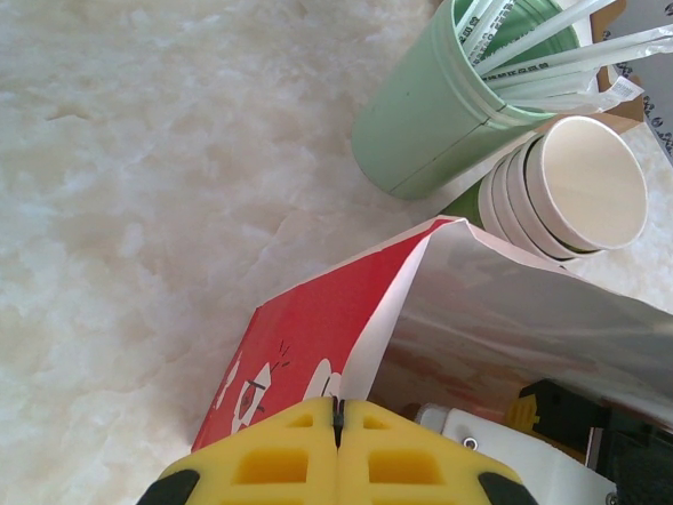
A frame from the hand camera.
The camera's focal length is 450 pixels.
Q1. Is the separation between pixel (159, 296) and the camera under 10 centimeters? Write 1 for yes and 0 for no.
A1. 0

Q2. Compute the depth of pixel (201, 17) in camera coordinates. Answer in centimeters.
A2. 38.5 centimeters

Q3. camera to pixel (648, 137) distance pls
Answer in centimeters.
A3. 55.7 centimeters

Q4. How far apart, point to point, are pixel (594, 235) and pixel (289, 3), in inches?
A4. 13.1 inches

